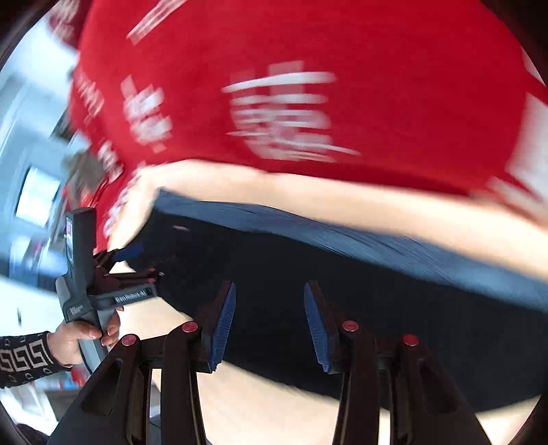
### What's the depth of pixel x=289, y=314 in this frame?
Roughly 21.9 cm.

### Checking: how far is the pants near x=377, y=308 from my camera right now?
Roughly 18.0 cm.

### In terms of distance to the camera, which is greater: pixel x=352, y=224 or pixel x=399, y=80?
Pixel x=352, y=224.

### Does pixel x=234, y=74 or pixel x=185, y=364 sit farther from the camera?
Pixel x=234, y=74.

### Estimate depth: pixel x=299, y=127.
Roughly 21.1 cm.

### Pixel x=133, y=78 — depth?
Roughly 27.2 cm.

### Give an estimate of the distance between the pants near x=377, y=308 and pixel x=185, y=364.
Roughly 18.5 cm.

